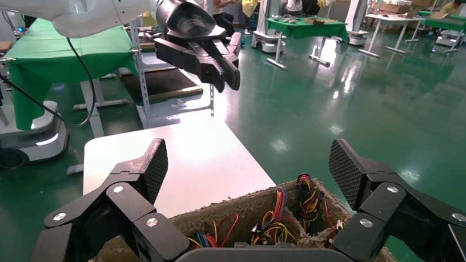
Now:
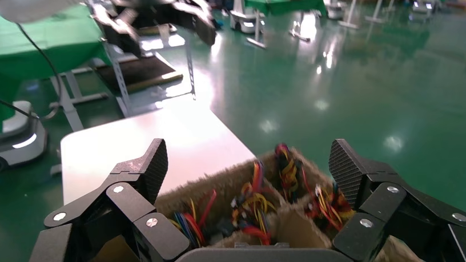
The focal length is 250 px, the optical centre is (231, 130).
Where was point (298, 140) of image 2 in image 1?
[311, 163]
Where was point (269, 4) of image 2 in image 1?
[292, 27]
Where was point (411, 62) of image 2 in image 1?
[432, 95]
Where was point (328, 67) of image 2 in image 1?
[345, 93]
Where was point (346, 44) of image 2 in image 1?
[366, 71]
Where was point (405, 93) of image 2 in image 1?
[425, 126]
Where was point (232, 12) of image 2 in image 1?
[254, 32]
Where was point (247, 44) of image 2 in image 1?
[267, 63]
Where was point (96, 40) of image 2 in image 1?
[127, 51]
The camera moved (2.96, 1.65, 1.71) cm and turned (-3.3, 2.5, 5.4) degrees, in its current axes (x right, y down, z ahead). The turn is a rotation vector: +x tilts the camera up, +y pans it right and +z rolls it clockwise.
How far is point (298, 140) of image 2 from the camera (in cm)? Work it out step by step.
Match in image 1: (311, 163)
Lens distortion: small
Corrected for the turn = (311, 163) rotated by (3.3, -2.5, -5.4) degrees = (301, 141)
Shift in x = 301 − 298 = 3 px, too small to triangulate
Depth ≈ 195.4 cm
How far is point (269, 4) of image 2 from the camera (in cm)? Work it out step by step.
Match in image 1: (292, 27)
Lens distortion: small
Corrected for the turn = (292, 27) rotated by (3.3, -2.5, -5.4) degrees = (271, 6)
Shift in x = 271 − 269 = 2 px, too small to triangulate
Depth ≈ 314.6 cm
